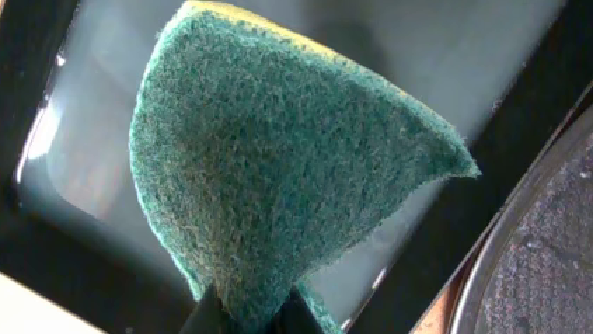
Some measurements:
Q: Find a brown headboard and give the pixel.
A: no brown headboard in view
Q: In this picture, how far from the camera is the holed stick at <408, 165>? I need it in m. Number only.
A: not in frame
